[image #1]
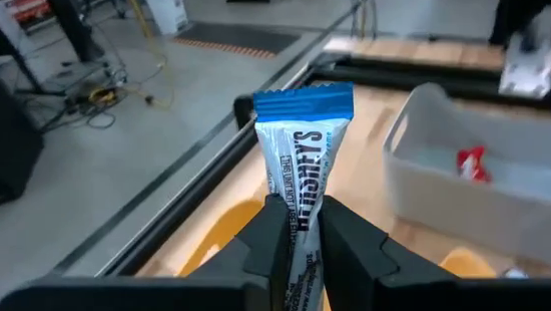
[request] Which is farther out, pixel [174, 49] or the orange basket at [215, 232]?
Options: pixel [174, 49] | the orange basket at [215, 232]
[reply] pixel [174, 49]
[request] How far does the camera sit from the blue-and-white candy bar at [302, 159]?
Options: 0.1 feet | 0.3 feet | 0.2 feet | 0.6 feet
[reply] 0.3 feet
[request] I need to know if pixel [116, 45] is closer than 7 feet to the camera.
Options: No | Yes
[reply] No
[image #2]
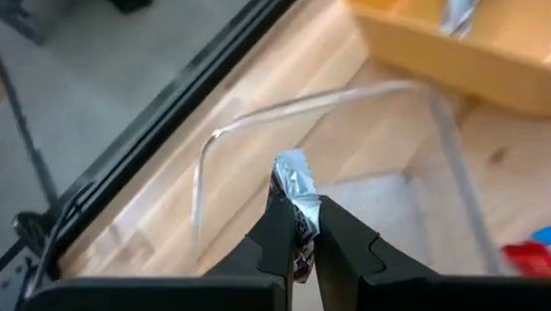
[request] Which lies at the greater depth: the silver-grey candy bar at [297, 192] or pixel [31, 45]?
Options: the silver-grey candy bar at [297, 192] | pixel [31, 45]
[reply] pixel [31, 45]
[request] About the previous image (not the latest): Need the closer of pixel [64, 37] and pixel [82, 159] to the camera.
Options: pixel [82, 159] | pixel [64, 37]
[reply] pixel [82, 159]
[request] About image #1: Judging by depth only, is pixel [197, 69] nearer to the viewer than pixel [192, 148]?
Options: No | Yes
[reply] No
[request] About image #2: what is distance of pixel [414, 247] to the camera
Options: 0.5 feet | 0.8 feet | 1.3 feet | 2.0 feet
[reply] 0.8 feet
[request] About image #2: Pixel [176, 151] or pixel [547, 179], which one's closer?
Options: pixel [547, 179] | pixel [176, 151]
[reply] pixel [547, 179]
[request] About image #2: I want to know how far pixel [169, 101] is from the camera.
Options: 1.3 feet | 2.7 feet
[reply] 1.3 feet
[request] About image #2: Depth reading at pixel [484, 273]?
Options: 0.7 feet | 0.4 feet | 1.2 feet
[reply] 0.7 feet
